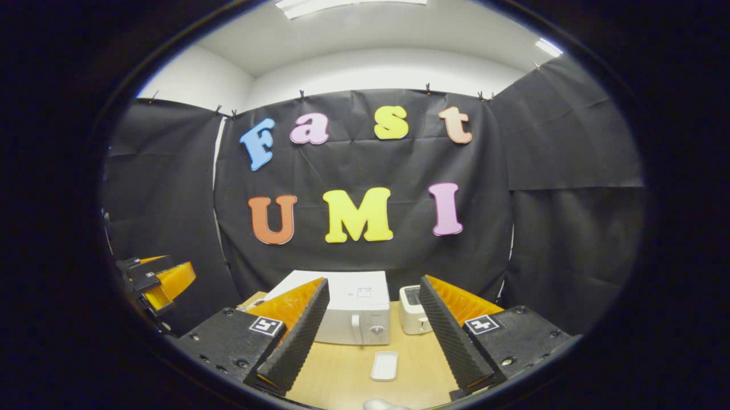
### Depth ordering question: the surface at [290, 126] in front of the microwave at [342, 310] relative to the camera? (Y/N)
N

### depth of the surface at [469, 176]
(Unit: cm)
87.1 cm

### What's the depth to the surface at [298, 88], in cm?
94.0 cm

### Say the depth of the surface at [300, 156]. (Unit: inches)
36.8 in

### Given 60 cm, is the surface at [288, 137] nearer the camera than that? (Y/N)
N

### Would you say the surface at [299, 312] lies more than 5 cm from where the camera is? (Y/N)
Y

